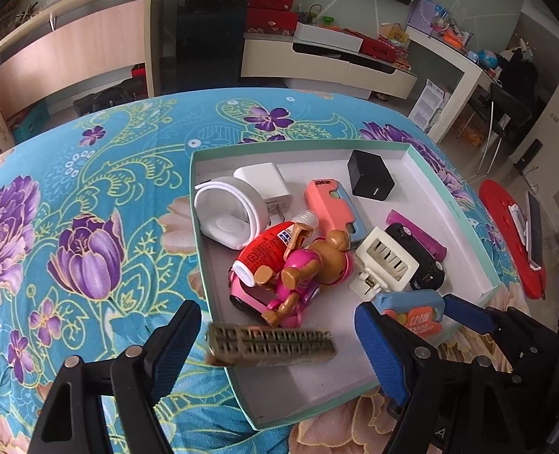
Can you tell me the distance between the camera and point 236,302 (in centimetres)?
15.1

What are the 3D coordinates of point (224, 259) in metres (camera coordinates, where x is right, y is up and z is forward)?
(-0.043, -0.026, 0.181)

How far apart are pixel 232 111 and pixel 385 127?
0.829ft

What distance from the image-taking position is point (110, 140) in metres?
0.230

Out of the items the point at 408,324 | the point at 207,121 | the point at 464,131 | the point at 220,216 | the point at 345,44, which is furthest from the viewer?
the point at 464,131

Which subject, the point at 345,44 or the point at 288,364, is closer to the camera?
the point at 288,364

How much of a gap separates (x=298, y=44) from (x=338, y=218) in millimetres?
1279

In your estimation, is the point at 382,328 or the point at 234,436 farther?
the point at 234,436

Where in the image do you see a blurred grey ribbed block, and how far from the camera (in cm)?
(271, 347), 13.0 cm

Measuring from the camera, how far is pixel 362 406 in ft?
0.433

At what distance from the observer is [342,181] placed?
10.09 inches

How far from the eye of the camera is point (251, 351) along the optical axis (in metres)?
0.123

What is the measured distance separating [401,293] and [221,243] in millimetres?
141

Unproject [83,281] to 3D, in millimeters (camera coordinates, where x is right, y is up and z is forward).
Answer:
(-165, -44, 145)

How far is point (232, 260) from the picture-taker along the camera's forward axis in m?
0.182

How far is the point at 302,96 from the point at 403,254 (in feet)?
0.985

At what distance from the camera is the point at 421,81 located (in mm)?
1593

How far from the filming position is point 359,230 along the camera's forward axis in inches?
7.72
